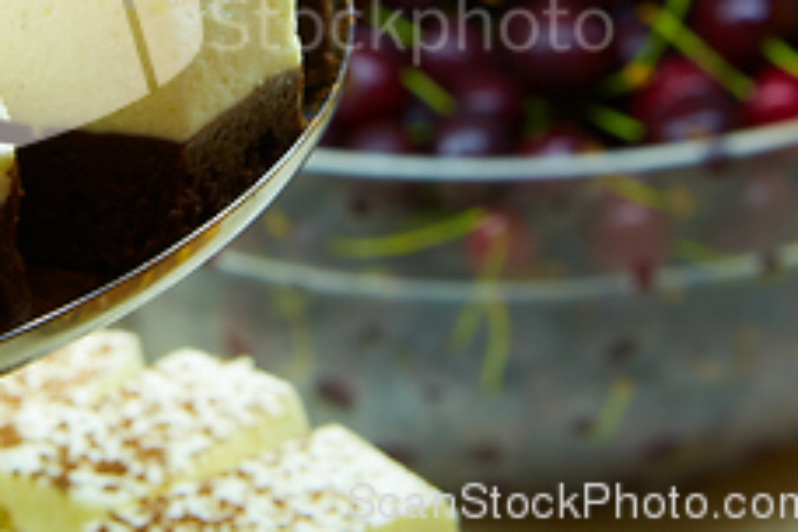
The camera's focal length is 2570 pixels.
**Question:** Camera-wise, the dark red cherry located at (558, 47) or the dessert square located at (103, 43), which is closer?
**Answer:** The dessert square is nearer the lens.

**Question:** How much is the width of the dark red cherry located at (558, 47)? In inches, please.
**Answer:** Just about 0.9 inches.

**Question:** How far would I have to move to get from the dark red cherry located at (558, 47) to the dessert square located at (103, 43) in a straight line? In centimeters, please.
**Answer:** Roughly 21.8 centimeters in a straight line.

